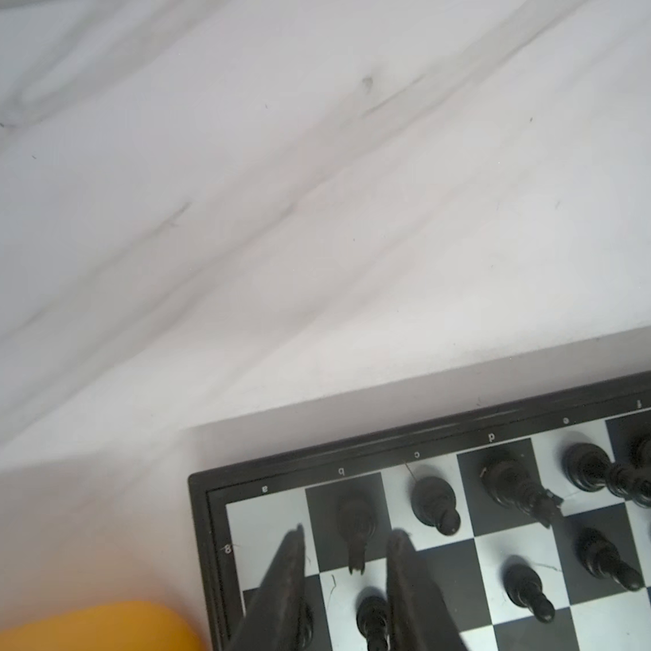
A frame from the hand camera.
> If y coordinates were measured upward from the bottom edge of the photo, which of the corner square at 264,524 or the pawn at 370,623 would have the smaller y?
The pawn
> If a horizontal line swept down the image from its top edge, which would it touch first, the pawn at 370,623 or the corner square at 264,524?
The corner square
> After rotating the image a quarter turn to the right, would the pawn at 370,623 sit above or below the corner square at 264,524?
Below
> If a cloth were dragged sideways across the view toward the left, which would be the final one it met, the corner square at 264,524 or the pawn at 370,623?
The corner square
